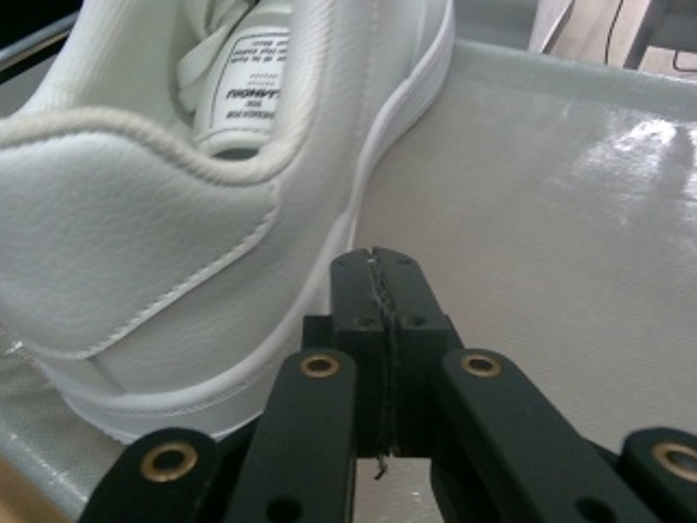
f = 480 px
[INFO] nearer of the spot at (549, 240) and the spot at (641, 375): The spot at (641, 375).
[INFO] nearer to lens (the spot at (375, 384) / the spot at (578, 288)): The spot at (375, 384).
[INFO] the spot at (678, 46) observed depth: 131.0 centimeters.
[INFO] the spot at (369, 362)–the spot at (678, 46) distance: 163.3 centimeters.
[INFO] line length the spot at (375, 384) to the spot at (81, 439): 9.5 centimeters.
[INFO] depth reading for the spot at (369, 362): 8.0 centimeters.
